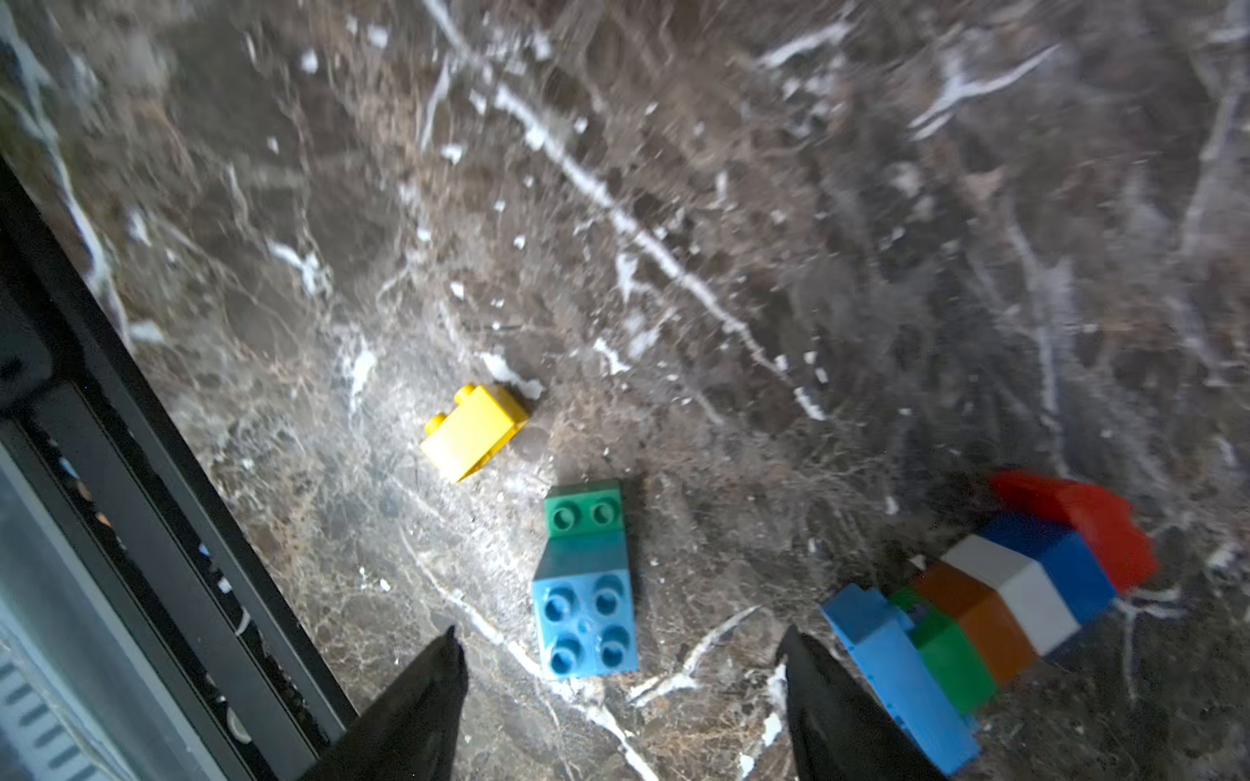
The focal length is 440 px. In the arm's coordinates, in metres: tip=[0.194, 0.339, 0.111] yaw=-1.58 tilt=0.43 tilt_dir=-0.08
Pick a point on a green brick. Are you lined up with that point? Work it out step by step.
Green brick: pixel (586, 517)
Going straight down, the gripper lands at: (616, 557)
Error right in the image ≈ -0.011 m
Error up in the image ≈ 0.004 m
Image right, in the arm's axes = (cos(yaw), sin(yaw)) = (cos(-1.58), sin(-1.58)) = (-0.009, -1.000)
Image up, in the arm's axes = (-sin(yaw), cos(yaw)) = (1.000, -0.009)
Move = error right × image right + error up × image up = -0.011 × (-0.009, -1.000) + 0.004 × (1.000, -0.009) = (0.004, 0.011) m
New position = tip + move = (0.194, 0.339) + (0.004, 0.011) = (0.198, 0.350) m
Distance to move = √(0.004² + 0.011²) = 0.012 m
Lined up (within 0.02 m)? 0.012 < 0.02, so yes
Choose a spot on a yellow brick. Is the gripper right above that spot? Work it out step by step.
Yellow brick: pixel (472, 430)
Going straight down, the gripper lands at: (616, 557)
Error right in the image ≈ -0.053 m
Error up in the image ≈ 0.038 m
Image right, in the arm's axes = (cos(yaw), sin(yaw)) = (cos(-1.58), sin(-1.58)) = (-0.009, -1.000)
Image up, in the arm's axes = (-sin(yaw), cos(yaw)) = (1.000, -0.009)
Move = error right × image right + error up × image up = -0.053 × (-0.009, -1.000) + 0.038 × (1.000, -0.009) = (0.038, 0.053) m
New position = tip + move = (0.194, 0.339) + (0.038, 0.053) = (0.232, 0.392) m
Distance to move = √(0.038² + 0.053²) = 0.065 m
Lined up (within 0.02 m)? 0.065 ≥ 0.02, so no
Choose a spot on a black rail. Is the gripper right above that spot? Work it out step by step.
Black rail: pixel (156, 472)
Going straight down, the gripper lands at: (616, 557)
Error right in the image ≈ -0.203 m
Error up in the image ≈ 0.016 m
Image right, in the arm's axes = (cos(yaw), sin(yaw)) = (cos(-1.58), sin(-1.58)) = (-0.009, -1.000)
Image up, in the arm's axes = (-sin(yaw), cos(yaw)) = (1.000, -0.009)
Move = error right × image right + error up × image up = -0.203 × (-0.009, -1.000) + 0.016 × (1.000, -0.009) = (0.018, 0.203) m
New position = tip + move = (0.194, 0.339) + (0.018, 0.203) = (0.212, 0.542) m
Distance to move = √(0.018² + 0.203²) = 0.204 m
Lined up (within 0.02 m)? 0.204 ≥ 0.02, so no
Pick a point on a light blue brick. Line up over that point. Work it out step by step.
Light blue brick: pixel (588, 626)
Going straight down, the gripper lands at: (616, 557)
Error right in the image ≈ -0.009 m
Error up in the image ≈ -0.019 m
Image right, in the arm's axes = (cos(yaw), sin(yaw)) = (cos(-1.58), sin(-1.58)) = (-0.009, -1.000)
Image up, in the arm's axes = (-sin(yaw), cos(yaw)) = (1.000, -0.009)
Move = error right × image right + error up × image up = -0.009 × (-0.009, -1.000) + (-0.019) × (1.000, -0.009) = (-0.019, 0.009) m
New position = tip + move = (0.194, 0.339) + (-0.019, 0.009) = (0.175, 0.348) m
Distance to move = √((-0.019)² + 0.009²) = 0.021 m
Lined up before the move (within 0.02 m)? 0.021 ≥ 0.02, so no
